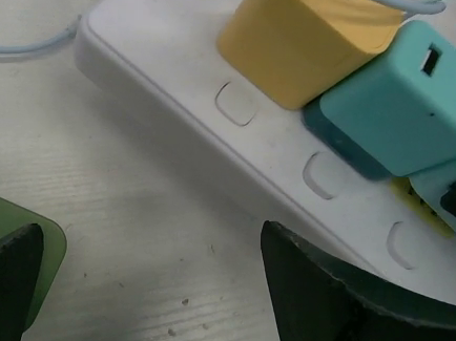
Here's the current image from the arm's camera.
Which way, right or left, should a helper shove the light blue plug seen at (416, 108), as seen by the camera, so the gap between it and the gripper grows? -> right
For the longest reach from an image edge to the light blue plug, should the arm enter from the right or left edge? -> left
